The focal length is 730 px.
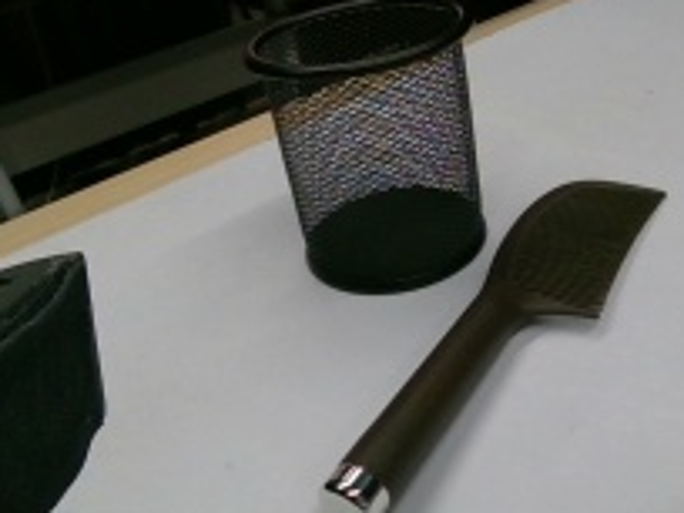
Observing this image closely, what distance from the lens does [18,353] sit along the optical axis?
0.079m

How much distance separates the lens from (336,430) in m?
0.243

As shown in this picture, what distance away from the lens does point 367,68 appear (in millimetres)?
251

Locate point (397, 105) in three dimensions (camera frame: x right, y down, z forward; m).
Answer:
(0.020, -0.054, 0.264)

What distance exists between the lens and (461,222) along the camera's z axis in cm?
30.2

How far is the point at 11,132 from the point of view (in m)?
1.625

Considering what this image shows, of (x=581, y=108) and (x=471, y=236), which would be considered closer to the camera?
(x=471, y=236)

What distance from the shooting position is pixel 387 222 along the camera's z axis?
0.953ft

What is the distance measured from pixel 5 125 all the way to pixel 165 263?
1424 millimetres

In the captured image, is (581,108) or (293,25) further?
(581,108)

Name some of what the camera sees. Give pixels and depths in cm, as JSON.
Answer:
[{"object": "comb", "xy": [477, 357], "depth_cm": 24.1}]

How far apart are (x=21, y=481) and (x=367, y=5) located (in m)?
0.278

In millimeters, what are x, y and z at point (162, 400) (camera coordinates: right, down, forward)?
(-66, 54, 275)

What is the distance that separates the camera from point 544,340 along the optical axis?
0.260m

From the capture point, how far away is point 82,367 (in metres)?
0.092

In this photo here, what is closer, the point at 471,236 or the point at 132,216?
the point at 471,236

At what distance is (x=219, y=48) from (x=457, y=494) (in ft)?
5.669

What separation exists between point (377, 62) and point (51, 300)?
0.605 ft
